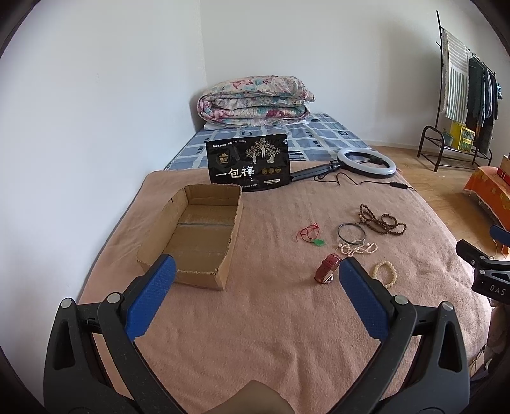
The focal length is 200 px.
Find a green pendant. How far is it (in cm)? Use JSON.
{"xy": [310, 235], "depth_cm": 41.6}
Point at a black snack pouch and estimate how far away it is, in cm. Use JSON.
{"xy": [248, 164], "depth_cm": 55.5}
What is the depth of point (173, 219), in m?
0.447
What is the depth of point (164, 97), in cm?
76.5
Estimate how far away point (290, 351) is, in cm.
22.3
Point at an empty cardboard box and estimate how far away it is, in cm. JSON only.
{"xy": [194, 234], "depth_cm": 43.2}
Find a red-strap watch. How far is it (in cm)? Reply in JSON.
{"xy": [326, 267], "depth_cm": 29.1}
